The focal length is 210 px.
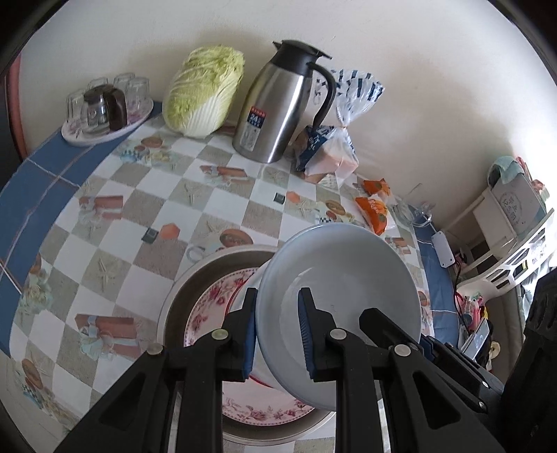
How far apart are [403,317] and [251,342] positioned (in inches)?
4.32

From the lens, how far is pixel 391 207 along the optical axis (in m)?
0.57

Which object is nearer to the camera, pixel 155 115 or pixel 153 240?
pixel 153 240

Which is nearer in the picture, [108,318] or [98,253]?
[108,318]

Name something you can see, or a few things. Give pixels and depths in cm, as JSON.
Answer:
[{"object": "shallow metal basin", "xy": [181, 296], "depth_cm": 19.5}, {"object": "cabbage", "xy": [203, 92], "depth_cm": 30.9}, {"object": "floral plate", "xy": [209, 314], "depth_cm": 21.4}, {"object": "steel jug", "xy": [279, 104], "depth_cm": 35.1}]

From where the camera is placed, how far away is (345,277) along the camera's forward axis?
150mm

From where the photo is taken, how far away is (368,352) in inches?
2.55

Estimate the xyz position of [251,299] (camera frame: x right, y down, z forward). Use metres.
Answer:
(-0.013, 0.030, 0.105)

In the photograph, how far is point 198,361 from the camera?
63mm

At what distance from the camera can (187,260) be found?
27.9 centimetres

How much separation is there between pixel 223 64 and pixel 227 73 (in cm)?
2.1

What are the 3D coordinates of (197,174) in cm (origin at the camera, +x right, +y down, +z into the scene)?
(-15.0, -12.1, 36.6)

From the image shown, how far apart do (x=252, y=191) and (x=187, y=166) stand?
0.14 m

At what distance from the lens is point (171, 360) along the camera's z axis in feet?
0.22

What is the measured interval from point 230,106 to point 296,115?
145 mm

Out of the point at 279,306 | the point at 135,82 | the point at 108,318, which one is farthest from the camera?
the point at 135,82

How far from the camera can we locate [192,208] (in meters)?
0.33

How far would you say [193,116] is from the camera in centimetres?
34.8
